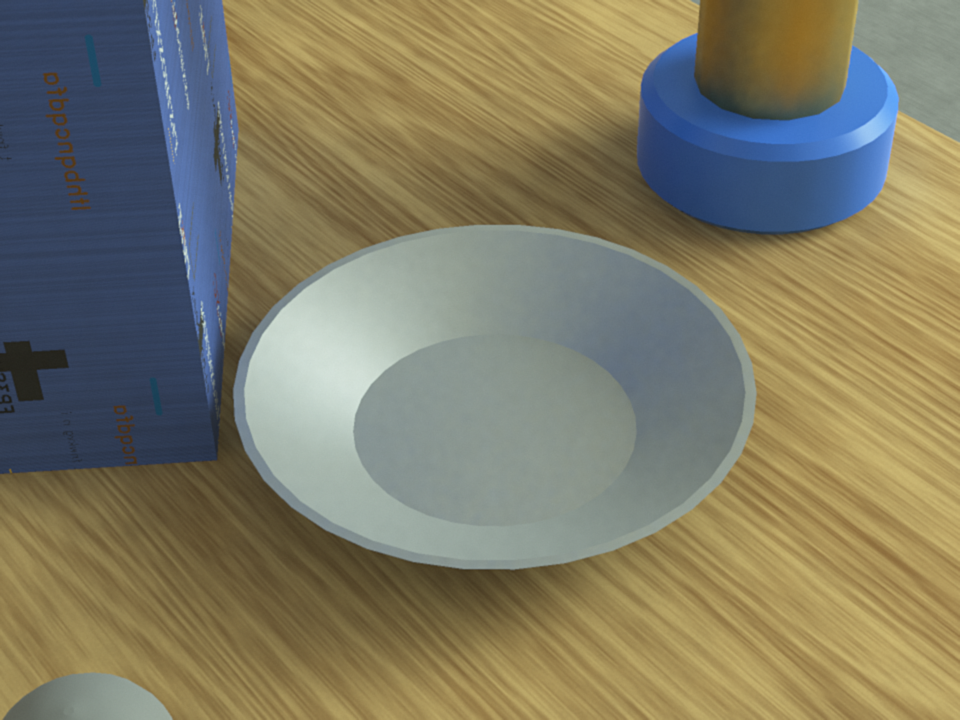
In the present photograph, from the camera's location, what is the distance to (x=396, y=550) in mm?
407

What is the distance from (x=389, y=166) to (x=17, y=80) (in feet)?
0.683

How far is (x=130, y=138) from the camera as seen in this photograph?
39.4 cm

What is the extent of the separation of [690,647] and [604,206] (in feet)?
0.624

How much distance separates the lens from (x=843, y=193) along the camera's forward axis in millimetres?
534

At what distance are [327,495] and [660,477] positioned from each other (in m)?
0.088

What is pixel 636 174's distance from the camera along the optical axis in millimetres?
570

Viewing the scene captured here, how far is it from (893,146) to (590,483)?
20.6 cm

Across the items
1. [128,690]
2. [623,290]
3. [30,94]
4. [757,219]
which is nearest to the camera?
[128,690]

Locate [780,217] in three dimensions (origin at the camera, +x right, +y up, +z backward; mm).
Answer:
(97, 46, -533)

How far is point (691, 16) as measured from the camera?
2.145 ft

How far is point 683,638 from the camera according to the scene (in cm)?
41.3

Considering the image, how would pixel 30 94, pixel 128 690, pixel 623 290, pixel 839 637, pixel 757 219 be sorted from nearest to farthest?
pixel 128 690
pixel 30 94
pixel 839 637
pixel 623 290
pixel 757 219

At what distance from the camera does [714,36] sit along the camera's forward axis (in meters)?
0.525

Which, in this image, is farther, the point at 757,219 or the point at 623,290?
the point at 757,219

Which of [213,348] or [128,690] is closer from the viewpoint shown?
[128,690]

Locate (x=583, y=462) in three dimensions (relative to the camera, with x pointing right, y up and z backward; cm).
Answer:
(2.8, -2.8, -45.6)

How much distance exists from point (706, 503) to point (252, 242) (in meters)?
0.183

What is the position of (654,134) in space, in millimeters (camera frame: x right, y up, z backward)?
(57, 74, -543)

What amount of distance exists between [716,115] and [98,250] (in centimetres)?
21.5

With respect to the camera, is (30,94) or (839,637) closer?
(30,94)

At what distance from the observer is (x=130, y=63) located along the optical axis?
38.1 centimetres

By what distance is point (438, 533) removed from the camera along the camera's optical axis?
0.429 m
